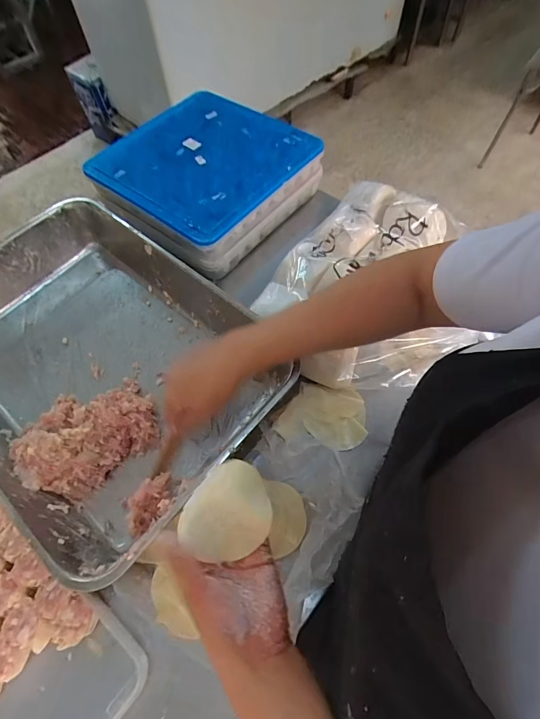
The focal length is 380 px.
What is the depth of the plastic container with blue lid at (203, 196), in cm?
65.5
